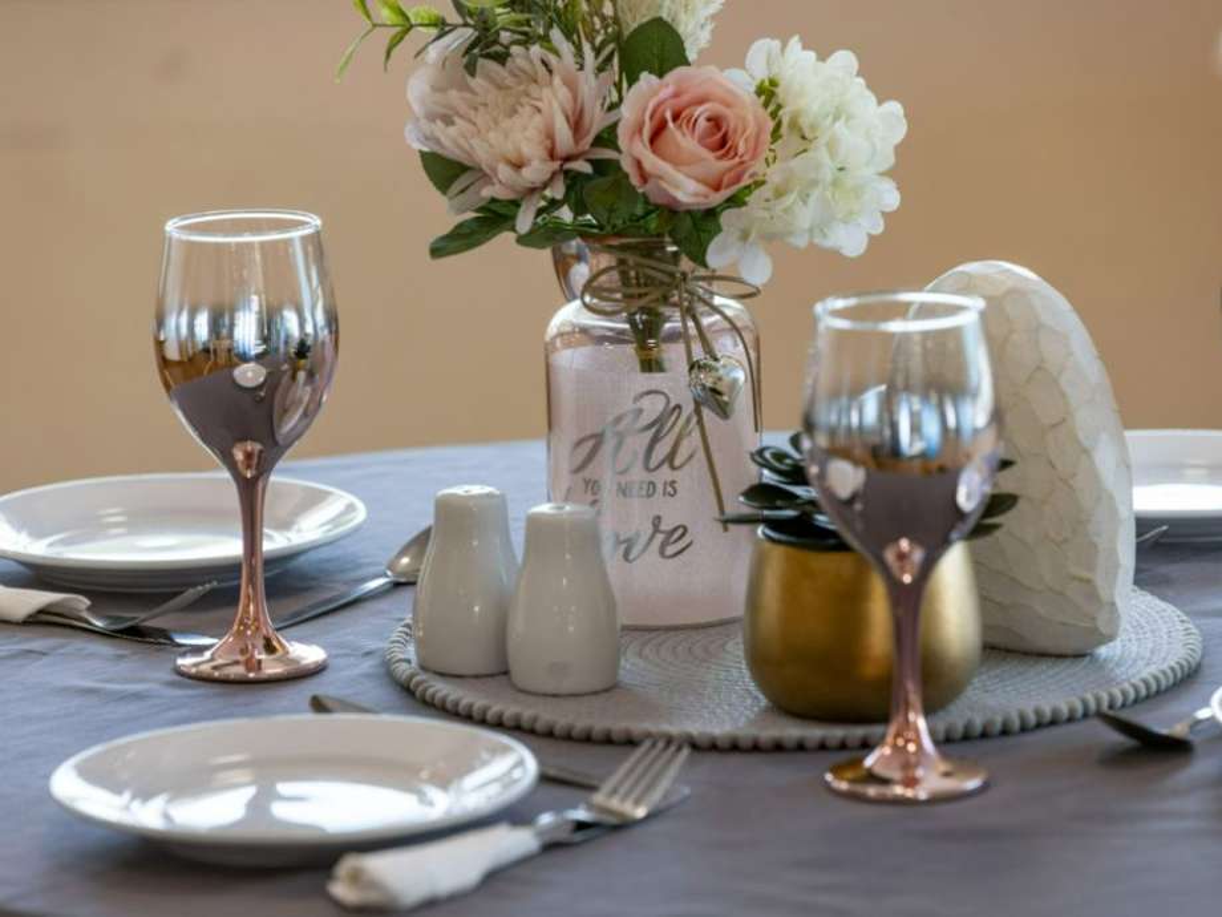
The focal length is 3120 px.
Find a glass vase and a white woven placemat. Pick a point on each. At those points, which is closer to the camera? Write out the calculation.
Glass vase: pixel (650, 437), depth ≈ 150.1 cm
White woven placemat: pixel (745, 722), depth ≈ 133.2 cm
Compare the depths: 133.2 < 150.1
Answer: white woven placemat
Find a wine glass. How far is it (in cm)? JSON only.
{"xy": [901, 488], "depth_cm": 122.2}
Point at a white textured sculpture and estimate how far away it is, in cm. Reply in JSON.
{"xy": [1051, 473], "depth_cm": 141.9}
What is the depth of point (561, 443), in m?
1.526
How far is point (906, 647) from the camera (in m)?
1.248
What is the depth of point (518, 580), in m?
1.400
